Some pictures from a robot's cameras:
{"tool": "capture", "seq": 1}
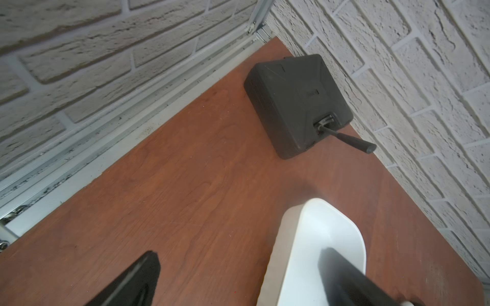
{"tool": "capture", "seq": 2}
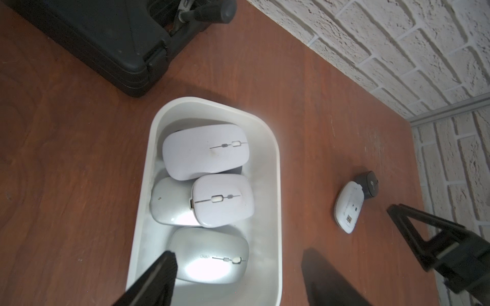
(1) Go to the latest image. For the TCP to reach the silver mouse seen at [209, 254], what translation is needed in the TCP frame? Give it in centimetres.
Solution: You'd move 3.8 centimetres to the left, 10.6 centimetres down and 7.5 centimetres forward.
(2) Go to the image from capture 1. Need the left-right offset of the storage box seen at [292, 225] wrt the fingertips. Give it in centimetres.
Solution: 8.4 centimetres to the right to line up with the storage box seen at [292, 225].
